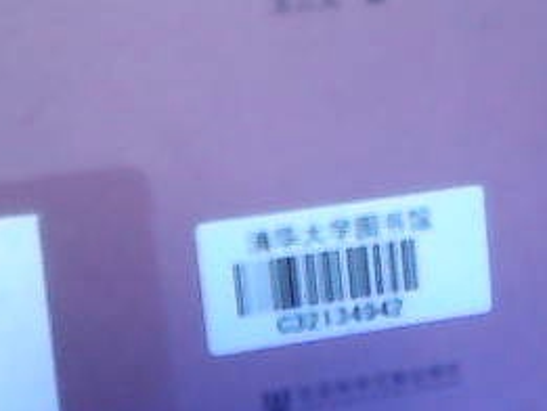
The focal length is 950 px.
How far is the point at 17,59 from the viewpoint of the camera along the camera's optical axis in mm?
117

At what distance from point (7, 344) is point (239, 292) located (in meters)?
0.03

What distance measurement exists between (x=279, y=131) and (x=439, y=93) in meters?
0.02

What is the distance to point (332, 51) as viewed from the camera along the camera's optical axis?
0.396 ft

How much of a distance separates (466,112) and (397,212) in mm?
16

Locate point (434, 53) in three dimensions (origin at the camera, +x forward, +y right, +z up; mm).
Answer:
(122, 21, 20)

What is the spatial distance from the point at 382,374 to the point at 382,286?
0.038 feet

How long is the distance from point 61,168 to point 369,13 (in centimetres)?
4.4

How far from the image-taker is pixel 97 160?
119mm

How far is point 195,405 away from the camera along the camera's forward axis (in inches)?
4.88

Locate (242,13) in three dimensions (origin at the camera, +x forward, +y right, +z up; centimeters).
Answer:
(11.9, -0.4, 2.4)

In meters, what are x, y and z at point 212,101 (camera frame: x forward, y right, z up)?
(0.120, -0.008, 0.013)

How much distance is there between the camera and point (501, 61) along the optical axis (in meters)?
0.12

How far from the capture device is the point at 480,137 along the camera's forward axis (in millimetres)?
124

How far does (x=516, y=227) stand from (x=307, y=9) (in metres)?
0.04

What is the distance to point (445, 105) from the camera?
0.404ft

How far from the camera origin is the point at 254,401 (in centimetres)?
12.5

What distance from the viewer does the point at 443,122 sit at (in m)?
0.12
